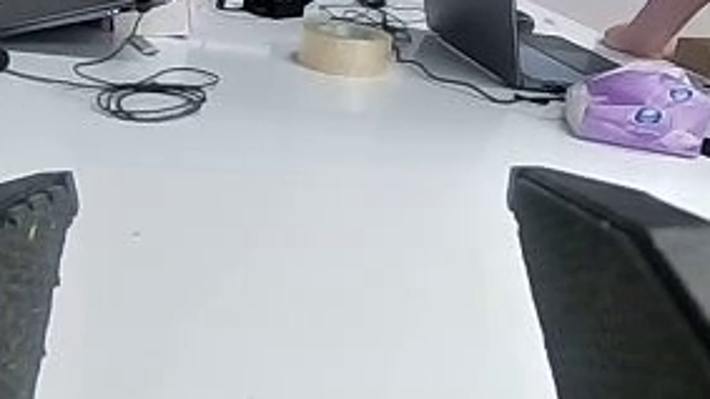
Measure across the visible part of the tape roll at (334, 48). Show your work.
True size ≈ 11.1 cm
Opposite edges: (301, 42), (392, 57)
Size in pixels = √((392 - 301)² + (57 - 42)²) = 92 px
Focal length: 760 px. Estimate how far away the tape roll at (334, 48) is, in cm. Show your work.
Distance from the camera = focal length × true size / size in pixels = 760 × 11.1 / 92 = 91.7 cm
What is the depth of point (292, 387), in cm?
35.4
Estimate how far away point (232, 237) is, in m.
0.483
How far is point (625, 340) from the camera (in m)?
0.072
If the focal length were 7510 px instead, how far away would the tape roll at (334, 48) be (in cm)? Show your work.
Distance from the camera = focal length × true size / size in pixels = 7510 × 11.1 / 92 = 906.1 cm
